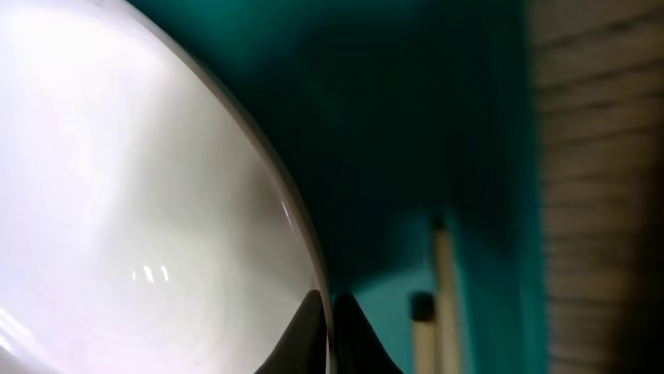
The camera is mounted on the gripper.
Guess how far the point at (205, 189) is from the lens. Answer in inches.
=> 3.9 in
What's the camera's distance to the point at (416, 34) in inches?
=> 3.0 in
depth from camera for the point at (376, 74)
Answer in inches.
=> 3.2 in
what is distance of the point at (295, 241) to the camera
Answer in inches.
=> 3.8 in
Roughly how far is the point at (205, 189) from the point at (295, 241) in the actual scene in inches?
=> 1.2 in
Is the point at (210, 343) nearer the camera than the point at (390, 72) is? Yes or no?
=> No
